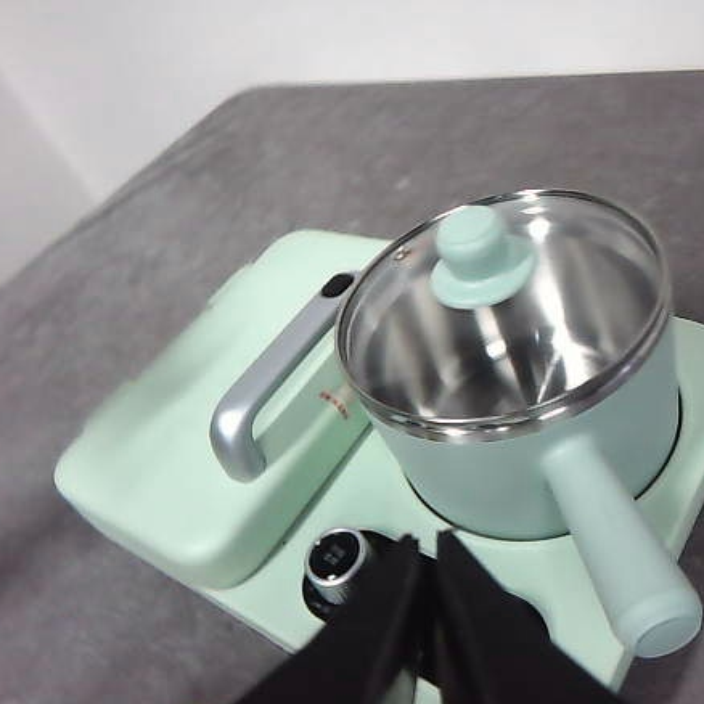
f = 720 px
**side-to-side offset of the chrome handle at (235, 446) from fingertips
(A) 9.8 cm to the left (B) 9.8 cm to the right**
A

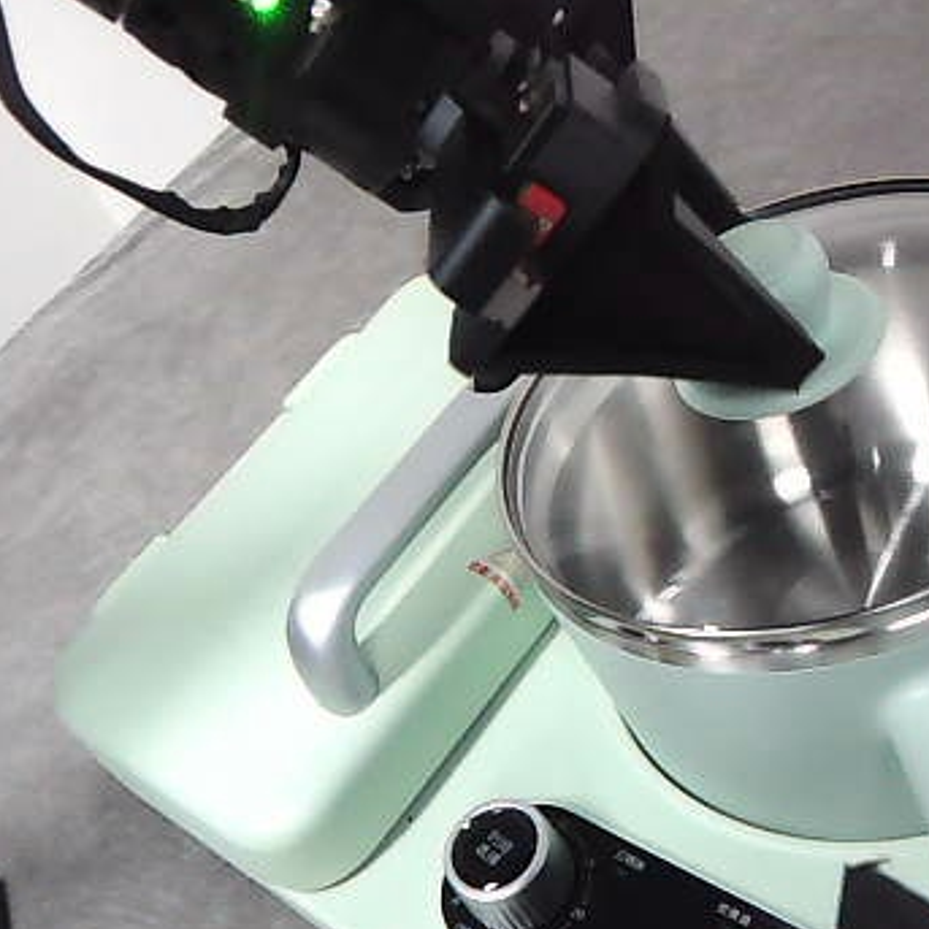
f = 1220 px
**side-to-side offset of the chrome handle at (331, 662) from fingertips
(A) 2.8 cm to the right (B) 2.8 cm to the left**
B

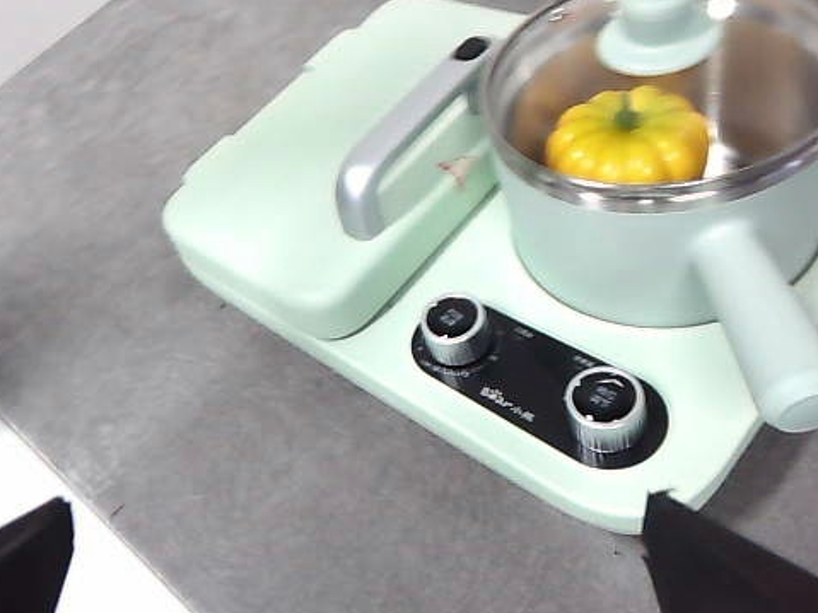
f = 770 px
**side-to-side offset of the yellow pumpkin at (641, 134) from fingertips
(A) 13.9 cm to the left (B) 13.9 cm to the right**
B

